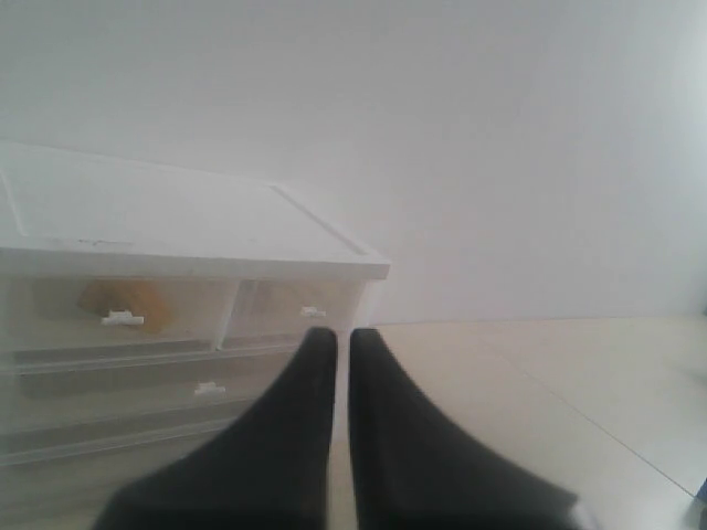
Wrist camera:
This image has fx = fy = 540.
> Straight-line distance, pixel (x=72, y=296) to pixel (x=650, y=410) in meters? Tell me briefly.
Looks like 0.978 meters.
> So how far away from us is pixel (x=565, y=301) in this picture in meters? Tell me briefly.
Roughly 1.218 meters from the viewpoint.
> From the camera's point of view, is pixel (x=72, y=296) more than 0.58 meters away?
nope
> How far is pixel (x=580, y=88) to pixel (x=565, y=301) in meters? Tell me briefly.
Looks like 0.507 meters.
> Report the depth value at pixel (x=32, y=310). Answer in meters. Answer in a sentence.
It's about 0.384 meters away.
> Range to pixel (x=152, y=338) in meters? Answer in a sentence.
It's roughly 0.448 meters from the lens.
> Pixel (x=230, y=186) vs pixel (x=650, y=410), which is nearer the lens? Tell me briefly.
Looks like pixel (x=230, y=186).
